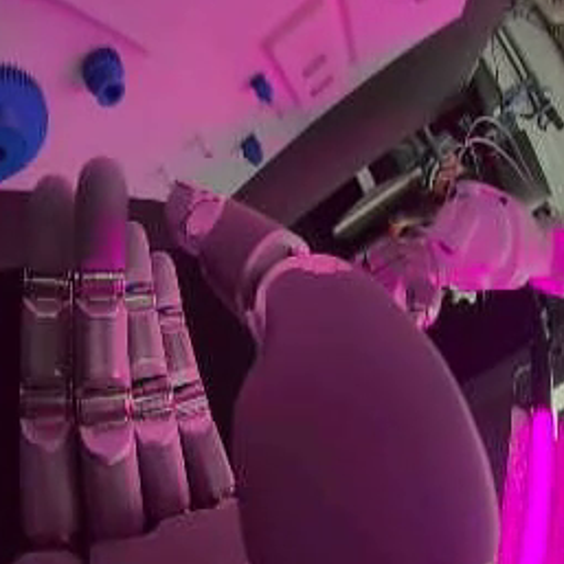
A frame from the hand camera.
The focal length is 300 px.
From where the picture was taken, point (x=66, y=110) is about 5.4in away.
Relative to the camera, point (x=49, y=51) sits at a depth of 4.0in.
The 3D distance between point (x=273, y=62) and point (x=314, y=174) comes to 13.2in.
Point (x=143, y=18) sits 4.8in from the camera.
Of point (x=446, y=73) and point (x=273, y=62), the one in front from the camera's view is point (x=273, y=62).
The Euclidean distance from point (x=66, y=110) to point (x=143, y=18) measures 2.5in.
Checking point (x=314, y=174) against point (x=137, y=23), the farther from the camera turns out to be point (x=314, y=174).
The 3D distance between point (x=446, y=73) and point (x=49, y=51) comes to 21.1in.
